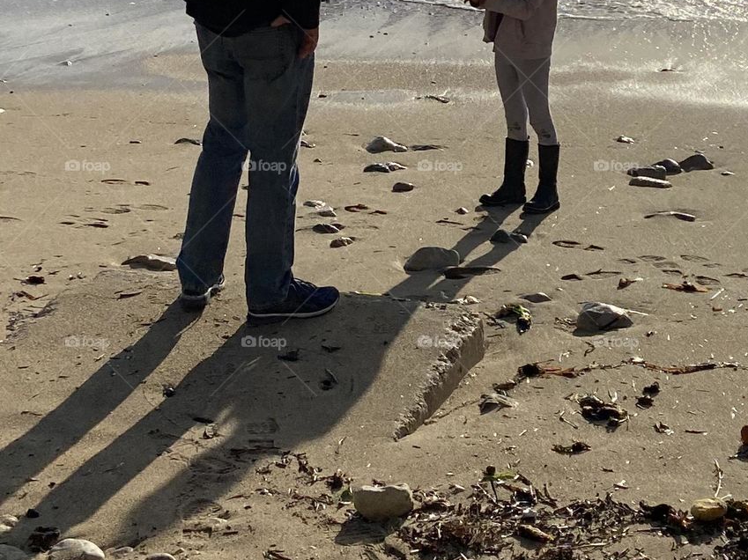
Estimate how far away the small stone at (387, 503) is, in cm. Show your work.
Endpoints: (352, 504), (414, 501)
True size ≈ 16.4 cm
Size in the image = sqrt((414 - 352)^2 + (504 - 501)^2) = 62 px
Focal length ≈ 1160 px
Depth = focal length * true size / size in the image = 1160 * 16.4 / 62 = 306.8 cm
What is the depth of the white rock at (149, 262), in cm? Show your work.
Endpoints: (122, 262), (176, 265)
True size ≈ 22.8 cm
Size in the image = sqrt((176 - 122)^2 + (265 - 262)^2) = 54 px
Depth = focal length * true size / size in the image = 1160 * 22.8 / 54 = 489.8 cm
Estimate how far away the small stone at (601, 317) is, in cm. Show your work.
Endpoints: (576, 319), (632, 319)
True size ≈ 21.1 cm
Size in the image = 632 - 576 = 56 px
Depth = focal length * true size / size in the image = 1160 * 21.1 / 56 = 437.1 cm
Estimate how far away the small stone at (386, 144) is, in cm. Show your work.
Endpoints: (365, 149), (407, 147)
True size ≈ 24.3 cm
Size in the image = sqrt((407 - 365)^2 + (149 - 147)^2) = 42 px
Depth = focal length * true size / size in the image = 1160 * 24.3 / 42 = 671.1 cm
